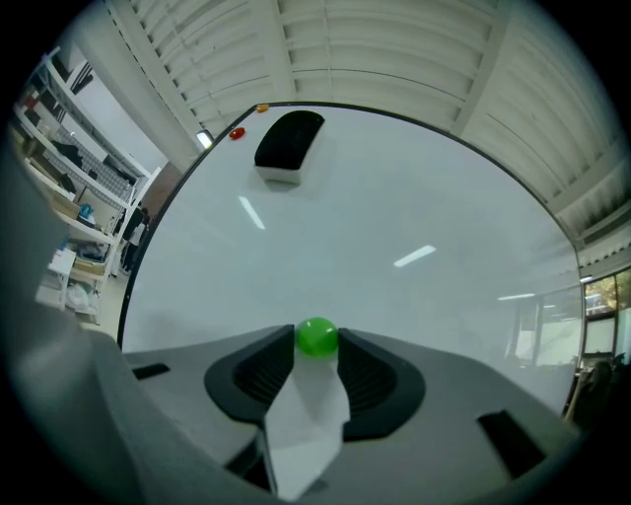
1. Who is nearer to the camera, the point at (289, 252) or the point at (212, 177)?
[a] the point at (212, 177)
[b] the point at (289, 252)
[b] the point at (289, 252)
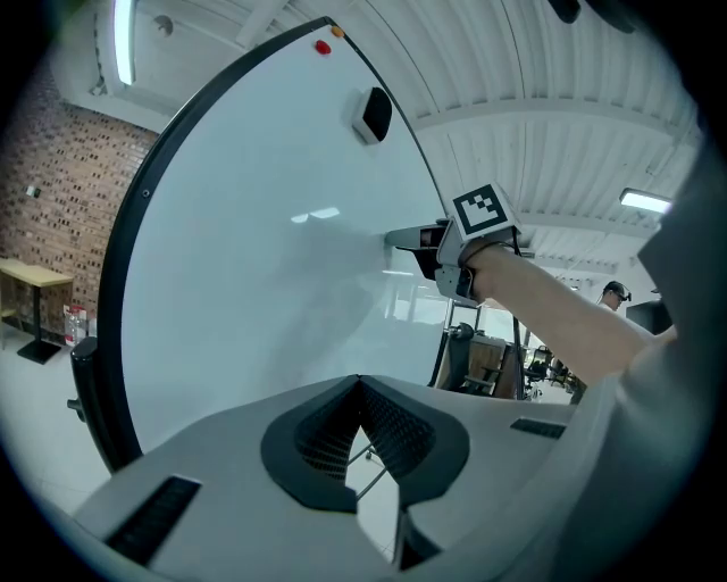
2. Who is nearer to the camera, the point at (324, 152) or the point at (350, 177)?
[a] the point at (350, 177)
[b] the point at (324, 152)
[b] the point at (324, 152)
